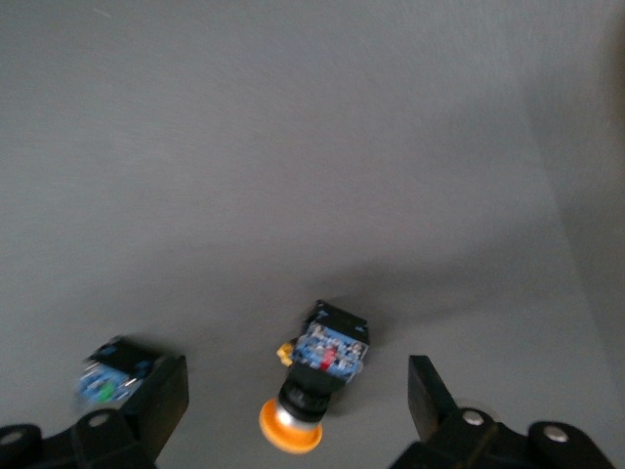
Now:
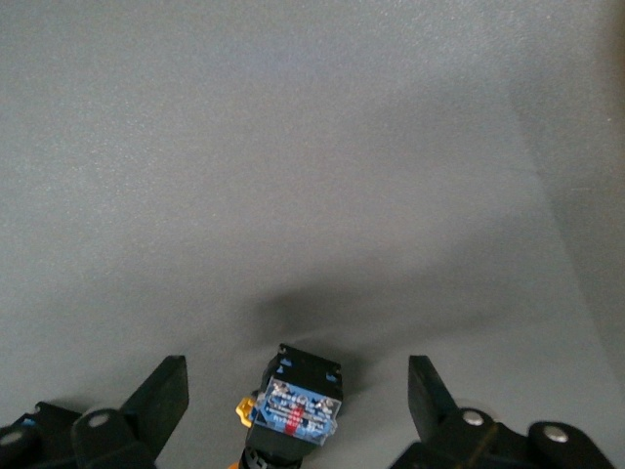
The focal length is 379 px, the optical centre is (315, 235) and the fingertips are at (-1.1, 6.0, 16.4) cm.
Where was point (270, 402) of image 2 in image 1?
[309, 343]
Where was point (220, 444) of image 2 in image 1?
[260, 382]
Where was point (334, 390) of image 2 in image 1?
[362, 337]
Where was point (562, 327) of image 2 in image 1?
[563, 316]
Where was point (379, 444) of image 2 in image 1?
[393, 402]
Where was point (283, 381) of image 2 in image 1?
[322, 325]
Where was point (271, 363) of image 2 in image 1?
[311, 313]
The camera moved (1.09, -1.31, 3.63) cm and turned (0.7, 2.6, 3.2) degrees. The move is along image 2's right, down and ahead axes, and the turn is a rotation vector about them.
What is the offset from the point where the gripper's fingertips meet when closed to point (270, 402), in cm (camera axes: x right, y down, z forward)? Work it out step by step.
Match in image 1: (309, 343)
Lens distortion: small
With the camera's turn undone = (309, 343) rotated by (-0.7, -2.6, -3.2) degrees = (298, 349)
Disparity in y = 349 - 402 = -53 px
Pixels from centre = 349 - 235 = 114 px
Depth = (focal length × move down - pixels from centre × move ahead) / disparity = (379 × (-1.31) - 114 × 3.63) / (-53) = (-496.49 - 413.82) / (-53) = -910.31 / (-53) = 17.2 cm
Right of the camera = (x - centre x) × depth / focal length = (270 - 315) × 17.2 / 379 = -2.0 cm
Down from the camera = (y - centre y) × depth / focal length = (402 - 235) × 17.2 / 379 = 7.6 cm
From the fingertips = (right, down, depth) - fingertips = (-2.0, 7.6, 17.2) - (-1.1, 6.0, 16.4) = (-0.9, 1.6, 0.8) cm
If I closed now, would that point be between the fingertips? maybe
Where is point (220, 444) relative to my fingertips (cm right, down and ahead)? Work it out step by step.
Match in image 1: (260, 382)
Lens distortion: small
With the camera's turn undone = (260, 382) rotated by (-0.7, -2.6, -3.2) degrees = (251, 392)
Disparity in y = 392 - 444 = -52 px
Pixels from centre = 392 - 235 = 157 px
Depth = (focal length × move down - pixels from centre × move ahead) / disparity = (379 × (-1.31) - 157 × 3.63) / (-52) = (-496.49 - 569.91) / (-52) = -1066.4 / (-52) = 20.5 cm
Right of the camera = (x - centre x) × depth / focal length = (220 - 315) × 20.5 / 379 = -5.1 cm
Down from the camera = (y - centre y) × depth / focal length = (444 - 235) × 20.5 / 379 = 11.3 cm
From the fingertips = (right, down, depth) - fingertips = (-5.1, 11.3, 20.5) - (-1.1, 6.0, 16.4) = (-4.0, 5.3, 4.1) cm
If I closed now, would that point be between the fingertips? no
